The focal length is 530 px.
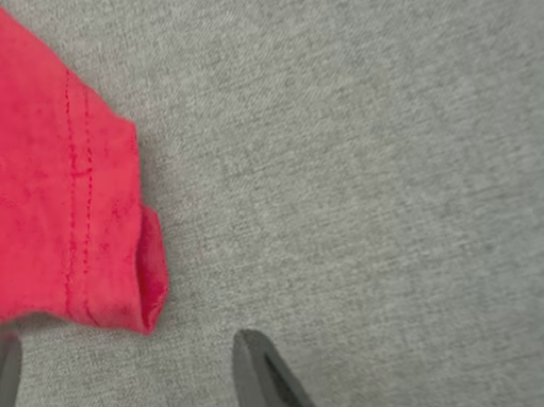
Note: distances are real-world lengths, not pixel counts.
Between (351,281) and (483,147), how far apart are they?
1.50 inches

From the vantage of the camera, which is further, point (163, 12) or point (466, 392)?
point (163, 12)

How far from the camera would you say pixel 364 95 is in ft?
0.443

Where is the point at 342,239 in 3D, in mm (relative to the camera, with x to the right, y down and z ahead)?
(15, 8, 127)

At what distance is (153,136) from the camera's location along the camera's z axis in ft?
0.462

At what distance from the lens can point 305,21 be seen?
0.143 meters

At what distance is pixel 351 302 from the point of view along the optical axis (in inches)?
4.88

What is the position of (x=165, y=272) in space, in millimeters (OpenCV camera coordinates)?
(-26, 17, 129)

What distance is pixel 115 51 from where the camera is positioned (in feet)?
0.494

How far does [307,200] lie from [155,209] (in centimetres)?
3.7

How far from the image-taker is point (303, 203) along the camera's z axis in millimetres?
130

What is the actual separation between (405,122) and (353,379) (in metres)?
0.058

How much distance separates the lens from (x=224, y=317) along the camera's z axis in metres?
0.125

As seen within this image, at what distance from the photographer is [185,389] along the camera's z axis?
0.122 meters

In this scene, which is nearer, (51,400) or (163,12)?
(51,400)

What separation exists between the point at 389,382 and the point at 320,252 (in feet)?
0.105

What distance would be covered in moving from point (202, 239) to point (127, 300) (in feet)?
0.089

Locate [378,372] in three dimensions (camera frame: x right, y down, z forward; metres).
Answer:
(0.023, 0.037, 0.121)

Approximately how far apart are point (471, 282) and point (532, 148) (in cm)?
3.0

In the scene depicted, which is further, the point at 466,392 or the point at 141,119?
the point at 141,119

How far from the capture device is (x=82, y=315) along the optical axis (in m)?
0.115
